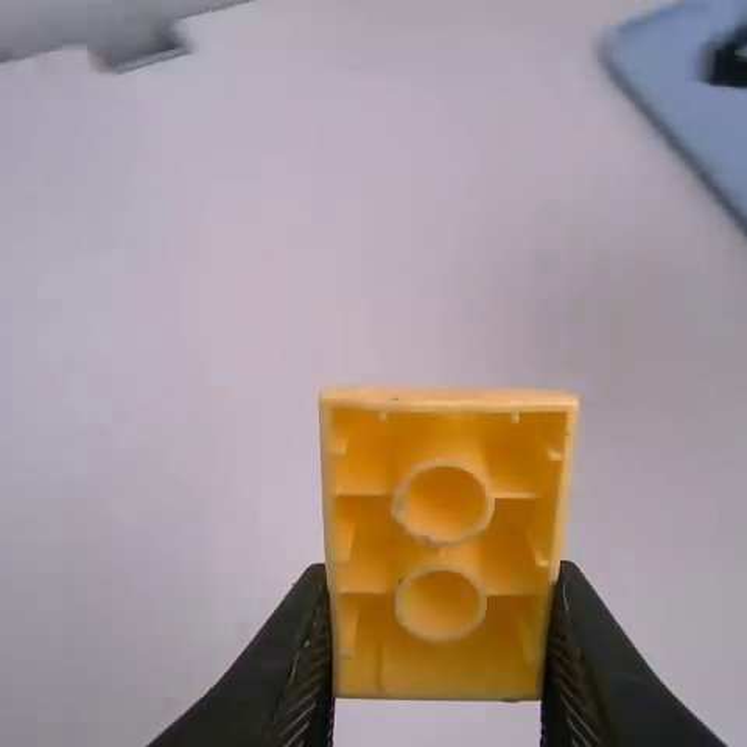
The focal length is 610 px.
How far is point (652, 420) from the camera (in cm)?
42.5
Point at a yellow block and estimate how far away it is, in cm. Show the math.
Pixel: (441, 445)
Edge pixels: (325, 544), (562, 546)
Apparent span = sqrt((562 - 325)**2 + (546 - 544)**2) = 237 px
Actual span ~ 3.2 cm
Depth = focal length * actual span / apparent span = 610 * 3.2 / 237 = 8.2 cm
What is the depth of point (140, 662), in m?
0.291
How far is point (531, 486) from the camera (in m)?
0.080
